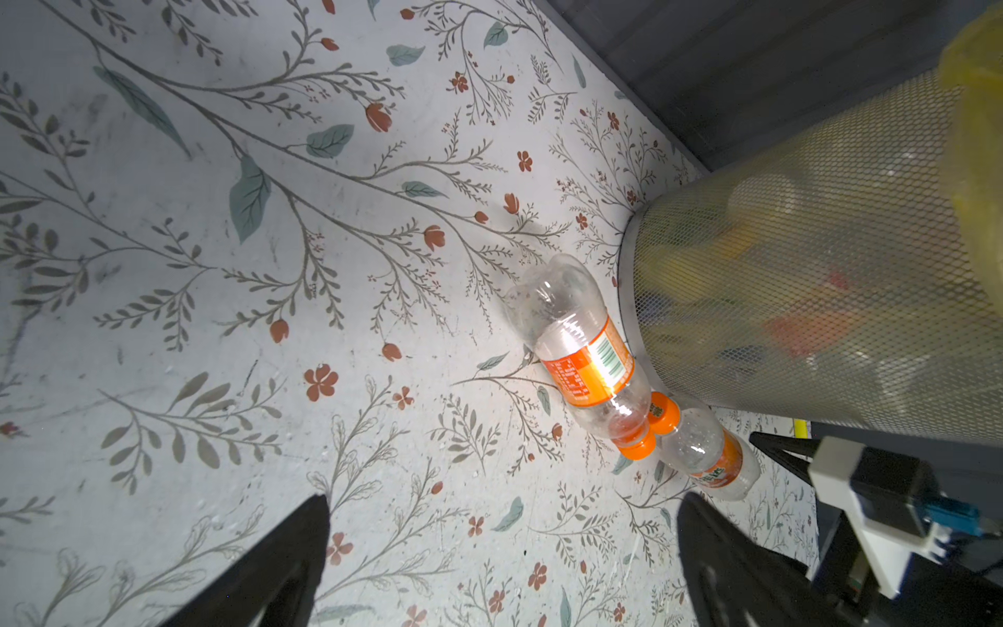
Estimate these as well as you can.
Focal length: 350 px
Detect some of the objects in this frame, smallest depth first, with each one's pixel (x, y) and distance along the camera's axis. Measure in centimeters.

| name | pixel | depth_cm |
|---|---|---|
| mesh trash bin | [826, 274] | 21.8 |
| clear plastic bottle | [558, 308] | 22.6 |

